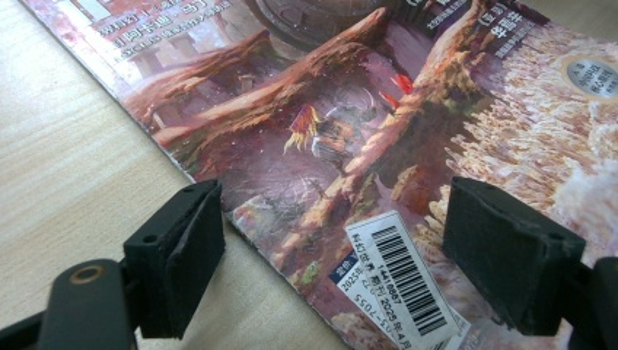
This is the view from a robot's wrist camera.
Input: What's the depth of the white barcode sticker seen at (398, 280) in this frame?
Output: Along the camera's viewing axis, the white barcode sticker seen at (398, 280) is 0.096 metres out.
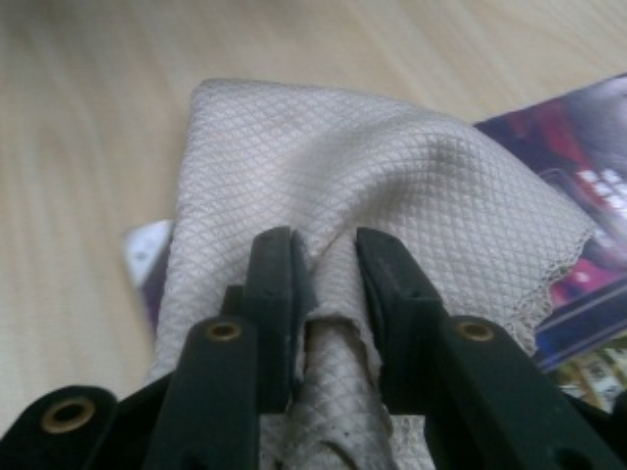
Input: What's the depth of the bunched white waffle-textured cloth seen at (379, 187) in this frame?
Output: Along the camera's viewing axis, the bunched white waffle-textured cloth seen at (379, 187) is 0.092 metres out.
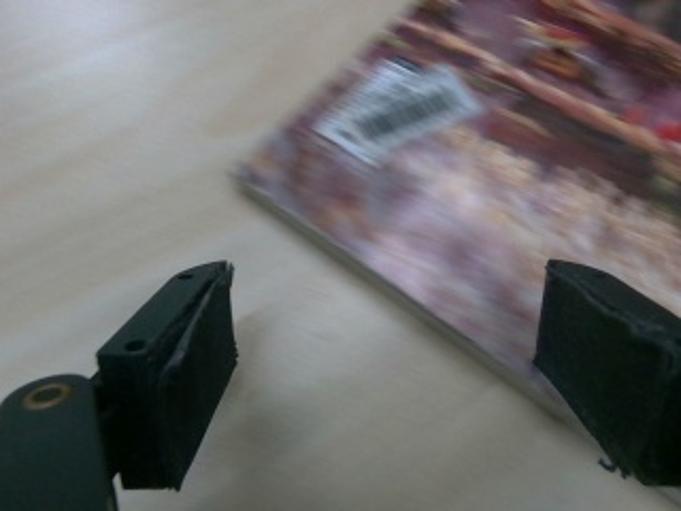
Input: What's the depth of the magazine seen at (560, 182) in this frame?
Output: Along the camera's viewing axis, the magazine seen at (560, 182) is 0.149 metres out.
